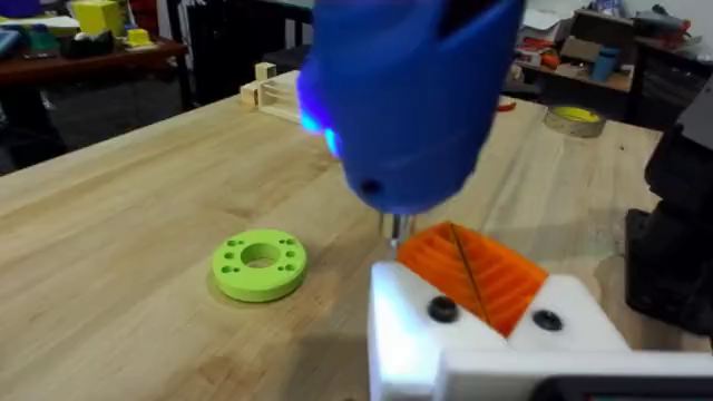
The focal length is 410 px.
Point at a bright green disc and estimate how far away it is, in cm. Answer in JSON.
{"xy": [261, 256], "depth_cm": 40.9}
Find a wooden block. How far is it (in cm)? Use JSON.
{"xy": [265, 68], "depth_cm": 78.2}
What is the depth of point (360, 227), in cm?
47.0
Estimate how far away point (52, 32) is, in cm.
137.1
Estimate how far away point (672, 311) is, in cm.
38.4
